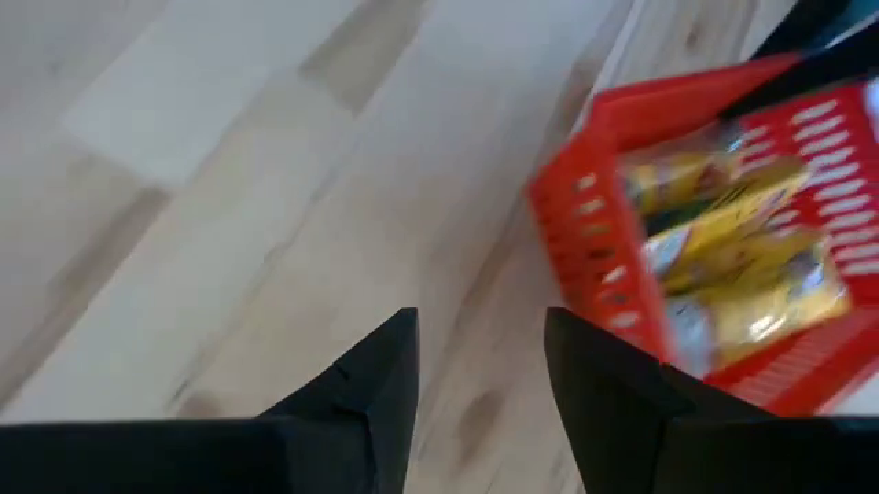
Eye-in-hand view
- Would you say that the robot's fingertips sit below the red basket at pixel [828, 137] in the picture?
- yes
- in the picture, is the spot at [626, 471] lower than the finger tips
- yes
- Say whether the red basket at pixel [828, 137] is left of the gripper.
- no
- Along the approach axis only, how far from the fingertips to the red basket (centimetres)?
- 12.0 cm
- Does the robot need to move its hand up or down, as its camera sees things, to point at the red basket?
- up
